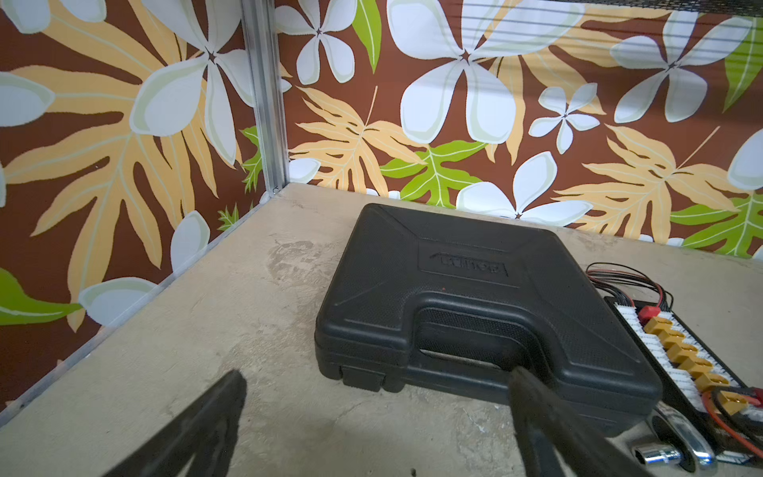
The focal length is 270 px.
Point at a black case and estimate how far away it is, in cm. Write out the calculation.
Pixel: (478, 292)
Opposite edges: (330, 285), (635, 344)
Size in pixels = √((635 − 330)² + (344 − 285)²) = 311 px
Actual size ≈ 22.1 cm
Distance = focal length × actual size ÷ size in pixels = 270 × 22.1 ÷ 311 = 19.2 cm
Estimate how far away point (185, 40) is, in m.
0.310
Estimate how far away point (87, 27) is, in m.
0.223
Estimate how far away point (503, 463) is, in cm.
17.9
